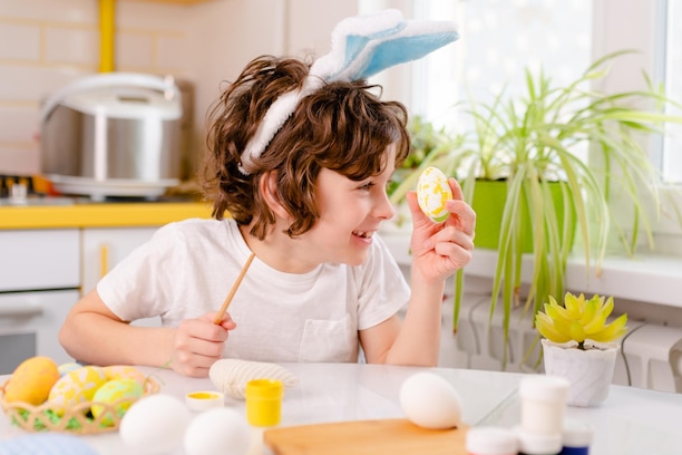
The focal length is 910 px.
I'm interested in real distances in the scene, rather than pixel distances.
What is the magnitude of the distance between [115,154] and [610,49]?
1358mm

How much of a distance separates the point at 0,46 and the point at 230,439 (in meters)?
2.32

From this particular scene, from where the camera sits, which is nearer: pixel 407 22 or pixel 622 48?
pixel 407 22

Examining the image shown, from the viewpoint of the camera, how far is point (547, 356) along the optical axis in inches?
45.4

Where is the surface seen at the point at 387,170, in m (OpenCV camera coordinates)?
(0.07, -0.09, 1.40)

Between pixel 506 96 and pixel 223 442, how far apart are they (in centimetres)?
168

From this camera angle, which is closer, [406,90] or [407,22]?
[407,22]

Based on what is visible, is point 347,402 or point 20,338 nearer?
point 347,402

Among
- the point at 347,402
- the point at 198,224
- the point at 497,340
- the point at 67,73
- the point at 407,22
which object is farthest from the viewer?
the point at 67,73

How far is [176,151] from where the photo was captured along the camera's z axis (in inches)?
107

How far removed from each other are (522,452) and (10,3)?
252 centimetres

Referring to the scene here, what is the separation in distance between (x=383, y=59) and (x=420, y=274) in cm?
33

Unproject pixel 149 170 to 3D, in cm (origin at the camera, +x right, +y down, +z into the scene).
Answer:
(-55, -16, 260)

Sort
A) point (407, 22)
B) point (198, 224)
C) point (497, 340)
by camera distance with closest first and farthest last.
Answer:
point (407, 22)
point (198, 224)
point (497, 340)

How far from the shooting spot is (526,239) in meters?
1.88

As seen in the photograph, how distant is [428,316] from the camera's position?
140 centimetres

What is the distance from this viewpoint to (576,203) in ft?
5.61

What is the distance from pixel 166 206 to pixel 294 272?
3.38 feet

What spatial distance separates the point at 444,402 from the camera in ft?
3.02

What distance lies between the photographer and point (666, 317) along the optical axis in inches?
69.5

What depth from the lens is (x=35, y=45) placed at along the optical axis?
2.86 meters

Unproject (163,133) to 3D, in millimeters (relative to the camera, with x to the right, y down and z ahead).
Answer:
(-511, -271, 2614)

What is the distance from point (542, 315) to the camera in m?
1.16
